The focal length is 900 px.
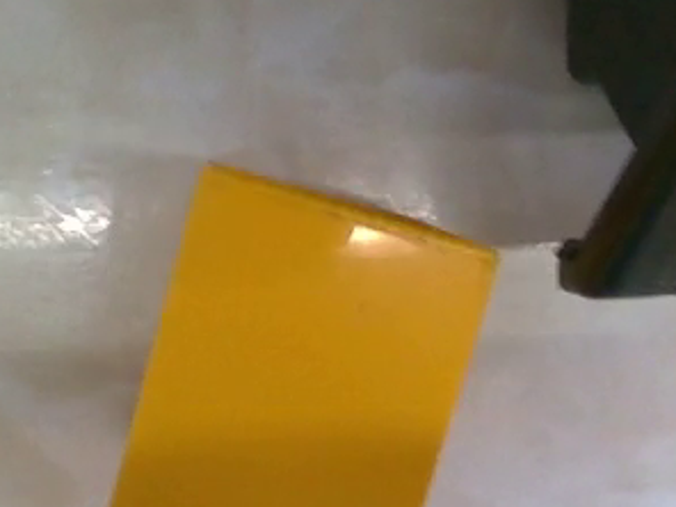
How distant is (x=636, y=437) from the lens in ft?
0.432

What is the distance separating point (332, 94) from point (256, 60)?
0.011m

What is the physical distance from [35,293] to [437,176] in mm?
55

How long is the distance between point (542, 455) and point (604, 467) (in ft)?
0.033

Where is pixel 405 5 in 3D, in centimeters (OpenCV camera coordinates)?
(0.9, -3.3, 11.9)

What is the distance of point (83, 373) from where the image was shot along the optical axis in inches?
4.69

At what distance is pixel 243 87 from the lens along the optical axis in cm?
11.7

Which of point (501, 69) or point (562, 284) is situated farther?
point (501, 69)

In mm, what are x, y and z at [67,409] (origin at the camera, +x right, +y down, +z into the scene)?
(-35, 21, 119)

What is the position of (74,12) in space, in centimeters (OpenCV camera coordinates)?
(-3.3, -3.0, 11.3)

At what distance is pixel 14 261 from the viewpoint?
0.116m

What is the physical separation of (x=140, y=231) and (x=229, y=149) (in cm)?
1.6

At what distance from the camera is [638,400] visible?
0.131m

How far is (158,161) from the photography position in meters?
0.117

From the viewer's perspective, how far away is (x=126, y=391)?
0.394ft

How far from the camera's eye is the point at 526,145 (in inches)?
4.86

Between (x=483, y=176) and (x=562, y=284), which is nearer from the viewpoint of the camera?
(x=562, y=284)

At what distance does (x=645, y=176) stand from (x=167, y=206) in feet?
0.206

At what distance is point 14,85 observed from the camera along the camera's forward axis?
0.372 feet

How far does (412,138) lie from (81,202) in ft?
0.144

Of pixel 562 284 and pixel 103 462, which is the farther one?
pixel 103 462
